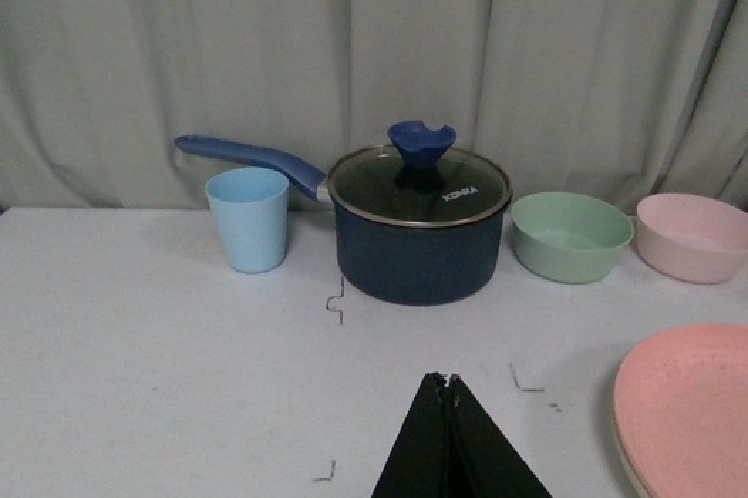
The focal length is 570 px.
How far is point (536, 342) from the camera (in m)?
0.48
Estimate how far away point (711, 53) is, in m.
0.55
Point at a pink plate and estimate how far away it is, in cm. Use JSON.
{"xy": [725, 407], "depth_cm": 40.3}
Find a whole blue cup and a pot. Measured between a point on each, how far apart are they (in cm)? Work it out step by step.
Whole blue cup: at (242, 211), depth ≈ 51.3 cm
Pot: at (418, 179), depth ≈ 51.9 cm
Offset in the image plane ≈ 16.2 cm
Depth offset = 51.9 - 51.3 = 0.6 cm
Total distance = sqrt(offset in the image plane^2 + depth offset^2) = sqrt(16.2^2 + 0.6^2) = 16.2 cm
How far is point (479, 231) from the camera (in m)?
0.48
